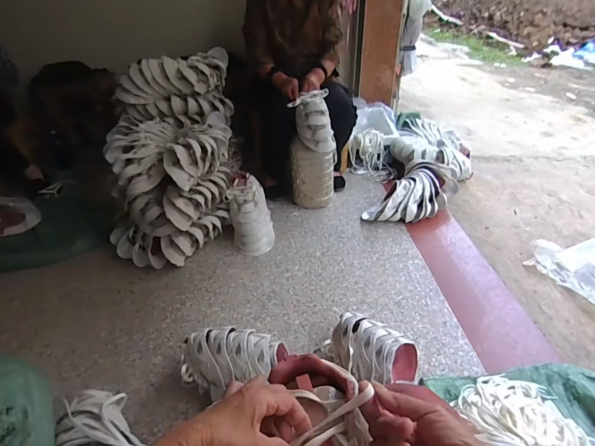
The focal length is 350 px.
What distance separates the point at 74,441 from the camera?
69.7 centimetres

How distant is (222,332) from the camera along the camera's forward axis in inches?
35.60

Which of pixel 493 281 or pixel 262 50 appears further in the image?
pixel 262 50

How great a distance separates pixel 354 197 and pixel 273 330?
79.4 cm

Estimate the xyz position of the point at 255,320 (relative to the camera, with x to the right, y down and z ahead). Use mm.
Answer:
(-127, 299, 1074)

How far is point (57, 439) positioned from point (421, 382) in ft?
2.634

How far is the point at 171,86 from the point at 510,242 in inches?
59.46

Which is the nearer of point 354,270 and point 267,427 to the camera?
point 267,427

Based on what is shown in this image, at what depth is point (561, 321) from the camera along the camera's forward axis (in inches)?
42.51

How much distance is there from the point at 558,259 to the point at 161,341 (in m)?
1.424

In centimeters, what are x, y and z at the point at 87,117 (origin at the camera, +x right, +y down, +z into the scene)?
(-124.8, -62.5, 204.9)

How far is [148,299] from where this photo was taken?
1.136 meters

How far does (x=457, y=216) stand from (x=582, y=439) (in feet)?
2.890

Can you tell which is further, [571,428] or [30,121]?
[30,121]

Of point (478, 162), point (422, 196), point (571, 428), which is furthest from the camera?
point (478, 162)

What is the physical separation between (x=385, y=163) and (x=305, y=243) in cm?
70.8

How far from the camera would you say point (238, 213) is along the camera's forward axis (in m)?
1.324

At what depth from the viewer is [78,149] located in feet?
6.868

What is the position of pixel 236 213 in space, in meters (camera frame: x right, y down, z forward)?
(-0.233, -0.035, 1.330)

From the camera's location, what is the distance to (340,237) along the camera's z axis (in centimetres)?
138.5

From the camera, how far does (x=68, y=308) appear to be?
1145 millimetres

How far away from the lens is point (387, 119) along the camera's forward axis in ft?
6.451

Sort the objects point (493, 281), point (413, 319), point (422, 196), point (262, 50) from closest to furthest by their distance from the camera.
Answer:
point (413, 319)
point (493, 281)
point (422, 196)
point (262, 50)
